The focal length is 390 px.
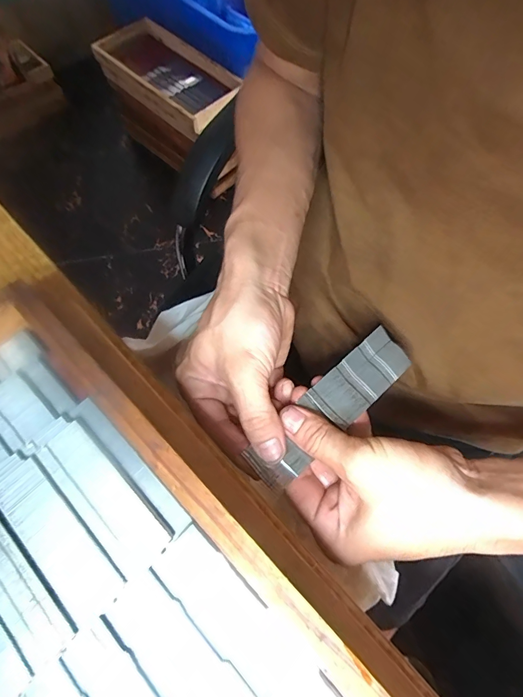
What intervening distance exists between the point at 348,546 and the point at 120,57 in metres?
1.414

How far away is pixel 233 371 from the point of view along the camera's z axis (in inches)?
9.47

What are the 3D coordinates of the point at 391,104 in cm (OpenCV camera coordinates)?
(7.8, -14.6, 23.6)

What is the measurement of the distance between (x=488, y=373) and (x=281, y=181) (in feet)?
0.705

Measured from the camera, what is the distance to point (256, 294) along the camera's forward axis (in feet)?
0.847

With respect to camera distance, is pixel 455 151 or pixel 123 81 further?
pixel 123 81

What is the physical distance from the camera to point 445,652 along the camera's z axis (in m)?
0.930

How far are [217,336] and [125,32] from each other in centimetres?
138.1

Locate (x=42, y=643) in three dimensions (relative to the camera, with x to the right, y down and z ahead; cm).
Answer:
(-9.0, 12.2, 16.2)

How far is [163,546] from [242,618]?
4.6 centimetres

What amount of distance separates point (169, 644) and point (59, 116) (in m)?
1.749

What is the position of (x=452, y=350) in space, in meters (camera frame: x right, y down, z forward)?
(0.149, 0.001, 0.308)

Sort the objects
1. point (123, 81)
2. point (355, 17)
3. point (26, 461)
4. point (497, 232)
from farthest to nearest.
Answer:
point (123, 81), point (497, 232), point (355, 17), point (26, 461)

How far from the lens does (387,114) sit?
24.4 cm

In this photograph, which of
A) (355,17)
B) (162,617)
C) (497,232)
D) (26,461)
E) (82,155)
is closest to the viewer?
(162,617)

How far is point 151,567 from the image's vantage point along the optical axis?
0.173 metres

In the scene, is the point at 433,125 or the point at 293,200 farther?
the point at 293,200

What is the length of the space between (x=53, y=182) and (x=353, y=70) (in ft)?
4.417

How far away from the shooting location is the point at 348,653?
0.144 m

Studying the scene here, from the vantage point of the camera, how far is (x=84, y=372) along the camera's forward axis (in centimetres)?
18.6

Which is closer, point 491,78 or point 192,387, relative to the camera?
point 491,78

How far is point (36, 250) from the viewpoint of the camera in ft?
0.960

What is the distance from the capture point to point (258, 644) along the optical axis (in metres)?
0.165
